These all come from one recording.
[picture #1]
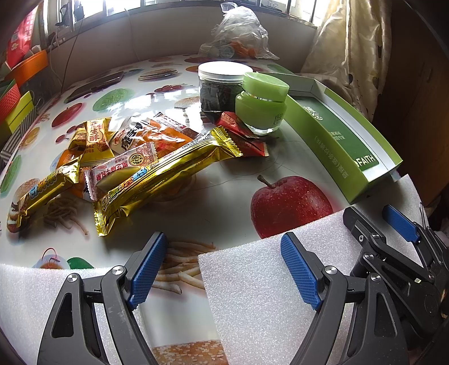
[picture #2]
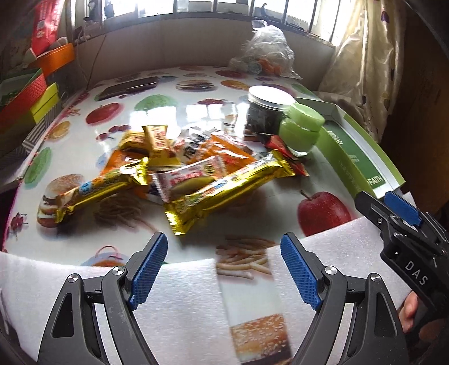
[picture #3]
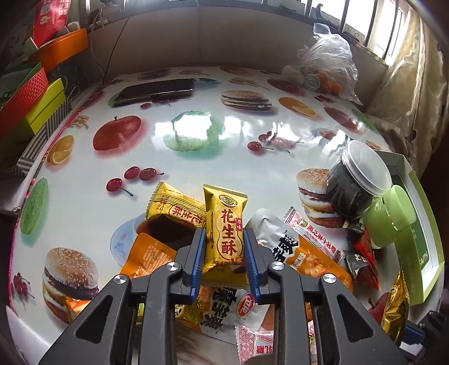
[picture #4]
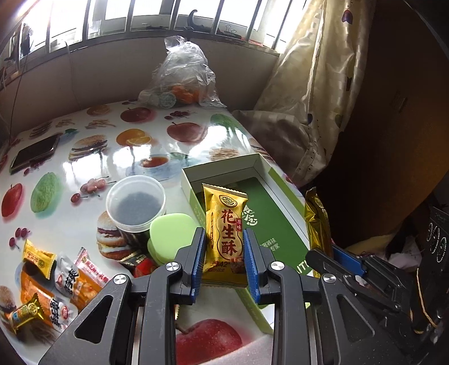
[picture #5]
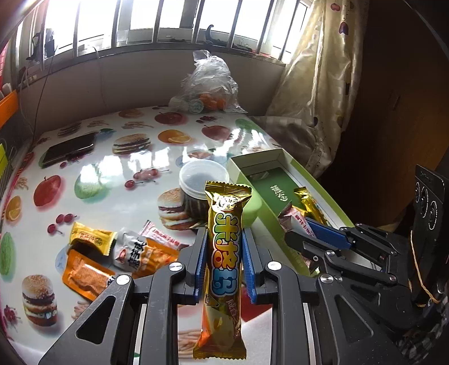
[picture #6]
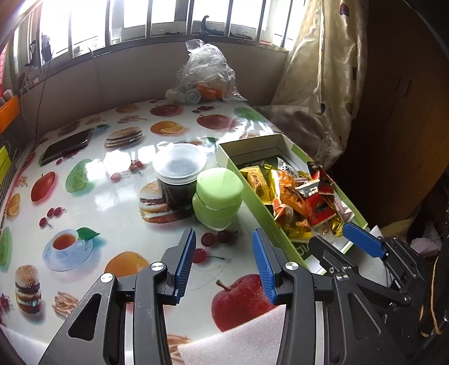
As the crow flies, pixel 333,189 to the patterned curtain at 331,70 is 21.4 in.
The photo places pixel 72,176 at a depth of 9.6 in.
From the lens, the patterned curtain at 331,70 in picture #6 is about 18.4 in away.
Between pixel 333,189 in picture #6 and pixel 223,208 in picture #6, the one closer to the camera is pixel 223,208 in picture #6.
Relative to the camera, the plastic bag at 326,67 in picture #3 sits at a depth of 12.6 in.
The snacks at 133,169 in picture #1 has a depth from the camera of 5.1 in.
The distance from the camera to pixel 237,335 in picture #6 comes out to 5.0 in.
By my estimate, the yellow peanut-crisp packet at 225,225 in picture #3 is 4.5 in from the camera.
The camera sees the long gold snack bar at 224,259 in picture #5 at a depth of 3.9 in.
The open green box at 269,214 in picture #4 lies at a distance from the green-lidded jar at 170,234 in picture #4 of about 6.6 in.
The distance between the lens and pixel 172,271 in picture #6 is 2.9 in.
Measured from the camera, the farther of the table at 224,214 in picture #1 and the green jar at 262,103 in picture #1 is the green jar.
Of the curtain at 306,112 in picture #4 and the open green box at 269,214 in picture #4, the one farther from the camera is the curtain.
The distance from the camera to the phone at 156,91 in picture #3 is 11.2 in.
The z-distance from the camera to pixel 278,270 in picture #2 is 5.2 in.
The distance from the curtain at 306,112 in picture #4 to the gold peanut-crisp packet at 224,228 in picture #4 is 24.2 in.
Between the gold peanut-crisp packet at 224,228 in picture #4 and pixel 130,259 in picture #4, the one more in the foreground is the gold peanut-crisp packet at 224,228 in picture #4.
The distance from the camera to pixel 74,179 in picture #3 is 6.5 in.
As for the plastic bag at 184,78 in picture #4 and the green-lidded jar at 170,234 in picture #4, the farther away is the plastic bag.
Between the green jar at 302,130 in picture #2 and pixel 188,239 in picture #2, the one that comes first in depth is pixel 188,239 in picture #2.
